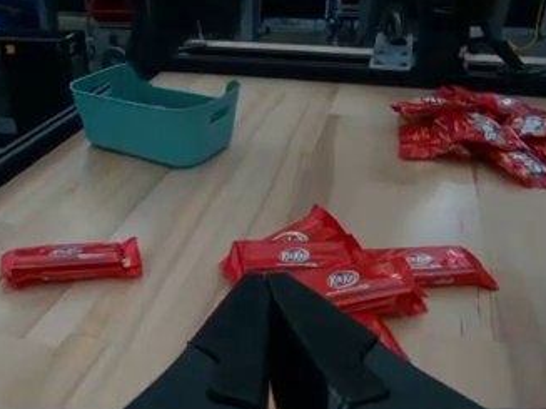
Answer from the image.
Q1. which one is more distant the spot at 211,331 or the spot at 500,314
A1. spot at 500,314

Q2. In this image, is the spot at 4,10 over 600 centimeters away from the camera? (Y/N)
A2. N

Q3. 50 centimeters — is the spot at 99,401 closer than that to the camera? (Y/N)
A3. Y

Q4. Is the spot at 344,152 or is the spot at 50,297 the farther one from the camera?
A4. spot at 344,152

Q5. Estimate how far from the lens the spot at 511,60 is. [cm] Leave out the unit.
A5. 68.9

